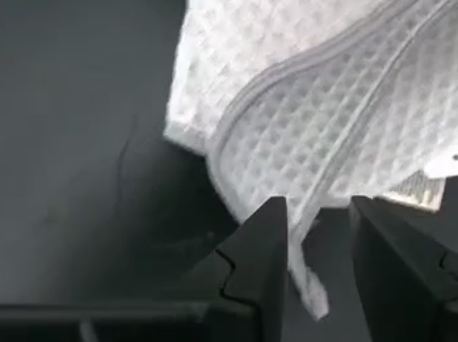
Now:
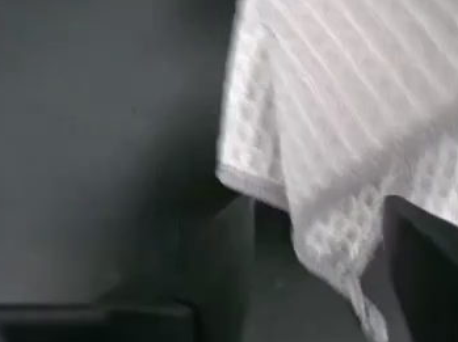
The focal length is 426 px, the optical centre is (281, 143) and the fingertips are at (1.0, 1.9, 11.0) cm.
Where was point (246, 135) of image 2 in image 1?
[189, 88]
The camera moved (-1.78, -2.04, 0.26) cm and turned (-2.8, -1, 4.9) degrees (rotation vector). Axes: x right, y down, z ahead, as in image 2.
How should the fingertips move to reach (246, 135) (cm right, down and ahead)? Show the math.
Match in image 1: (189, 88)
Lens distortion: small
With the camera's turn undone = (189, 88) rotated by (2.8, 1, -4.9) degrees = (191, 75)
Disparity in y = 75 - 135 = -60 px
Pixels from centre = 75 - 143 = -68 px
Depth = (focal length * move down - pixels from centre * move ahead) / disparity = (426 * (-2.04) - (-68) * 0.26) / (-60) = (-869.04 - (-17.68)) / (-60) = -851.36 / (-60) = 14.2 cm
Right of the camera = (x - centre x) * depth / focal length = (246 - 281) * 14.2 / 426 = -1.2 cm
Down from the camera = (y - centre y) * depth / focal length = (135 - 143) * 14.2 / 426 = -0.3 cm
From the fingertips = (right, down, depth) - fingertips = (-1.2, -0.3, 14.2) - (1.0, 1.9, 11.0) = (-2.2, -2.2, 3.2) cm
Between the fingers? no
